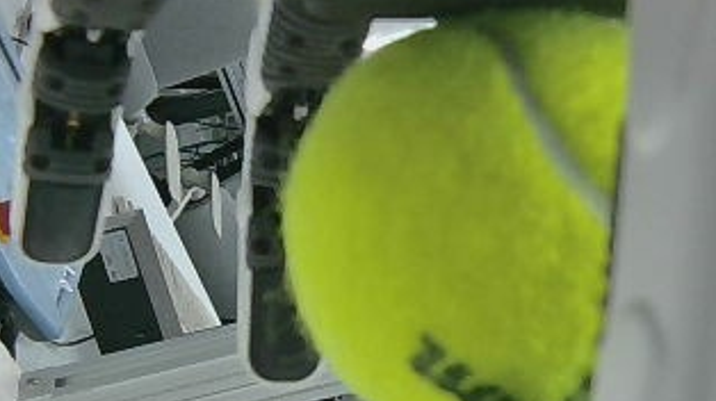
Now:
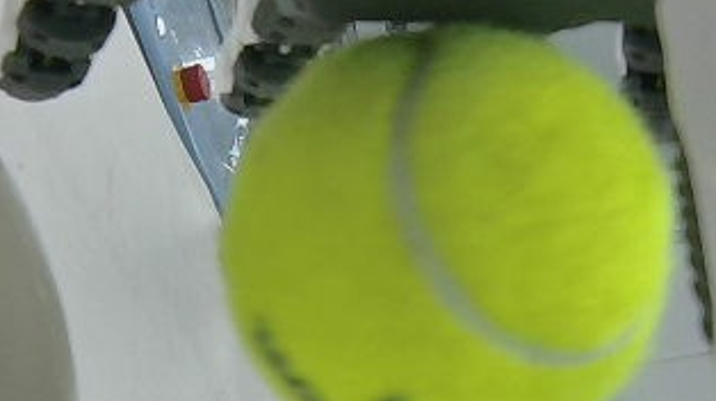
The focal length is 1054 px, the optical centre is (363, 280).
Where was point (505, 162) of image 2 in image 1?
moved
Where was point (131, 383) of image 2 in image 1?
out of view
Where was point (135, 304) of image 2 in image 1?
out of view
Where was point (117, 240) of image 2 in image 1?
out of view
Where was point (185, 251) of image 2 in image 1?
out of view
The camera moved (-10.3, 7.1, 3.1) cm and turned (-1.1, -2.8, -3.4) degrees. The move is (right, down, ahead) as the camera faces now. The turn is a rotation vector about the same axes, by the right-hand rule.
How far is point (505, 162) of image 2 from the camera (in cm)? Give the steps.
In image 1: it moved, so can't triangulate
Estimated depth ~ 10.1 cm
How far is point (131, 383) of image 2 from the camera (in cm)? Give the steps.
In image 1: out of view, so can't triangulate
Estimated depth ~ 48.3 cm
